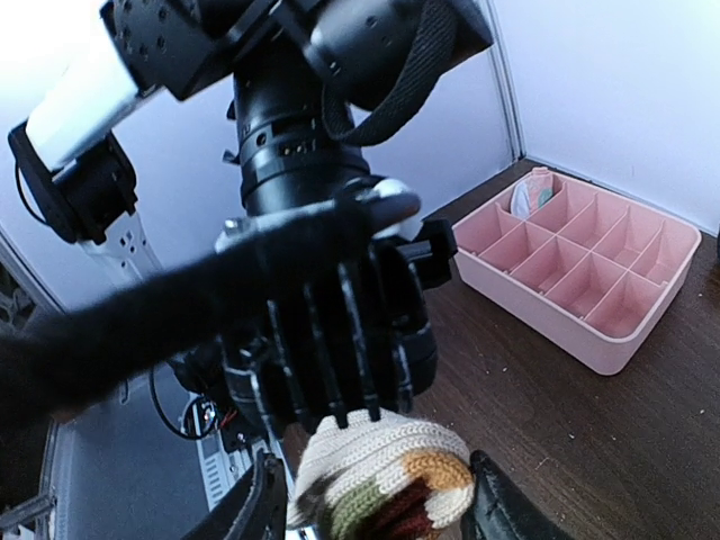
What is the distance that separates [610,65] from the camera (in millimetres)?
490

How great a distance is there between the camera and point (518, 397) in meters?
0.400

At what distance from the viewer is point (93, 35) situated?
0.142m

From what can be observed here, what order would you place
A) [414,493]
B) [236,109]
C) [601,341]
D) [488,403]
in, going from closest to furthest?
[414,493], [236,109], [601,341], [488,403]

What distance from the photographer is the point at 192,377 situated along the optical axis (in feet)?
1.508

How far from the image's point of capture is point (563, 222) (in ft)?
1.876

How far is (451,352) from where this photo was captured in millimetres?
485

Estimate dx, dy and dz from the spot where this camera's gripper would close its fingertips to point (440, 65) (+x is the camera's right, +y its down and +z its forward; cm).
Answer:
(2.4, -12.3, 2.3)

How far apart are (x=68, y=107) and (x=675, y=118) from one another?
74.1 cm

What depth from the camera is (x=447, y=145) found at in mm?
769

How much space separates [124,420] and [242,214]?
1.493 ft

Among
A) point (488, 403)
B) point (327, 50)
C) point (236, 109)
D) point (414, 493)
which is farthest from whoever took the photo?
point (488, 403)

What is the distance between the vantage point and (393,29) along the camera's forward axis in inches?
4.33

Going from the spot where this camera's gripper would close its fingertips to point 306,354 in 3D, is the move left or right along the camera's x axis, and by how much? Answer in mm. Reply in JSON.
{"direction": "left", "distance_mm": 22}

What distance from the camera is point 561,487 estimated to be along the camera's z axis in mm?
302

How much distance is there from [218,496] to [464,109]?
32.39 inches

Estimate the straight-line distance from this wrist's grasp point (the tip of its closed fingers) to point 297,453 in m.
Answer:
0.402

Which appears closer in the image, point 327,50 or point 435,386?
point 327,50

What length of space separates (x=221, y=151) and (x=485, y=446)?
0.585 m

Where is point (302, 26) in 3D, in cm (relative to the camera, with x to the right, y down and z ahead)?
(-2.4, -9.1, 12.3)

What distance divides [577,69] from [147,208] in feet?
2.635

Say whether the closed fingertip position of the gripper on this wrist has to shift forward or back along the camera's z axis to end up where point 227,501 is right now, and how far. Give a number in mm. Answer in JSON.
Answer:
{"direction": "back", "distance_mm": 25}

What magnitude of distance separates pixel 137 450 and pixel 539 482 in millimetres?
601

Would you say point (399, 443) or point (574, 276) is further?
point (574, 276)

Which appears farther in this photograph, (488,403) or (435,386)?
(435,386)

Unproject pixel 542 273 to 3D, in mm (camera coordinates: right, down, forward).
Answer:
(246, 9, 491)

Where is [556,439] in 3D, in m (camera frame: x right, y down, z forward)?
(0.204, 0.183, 0.345)
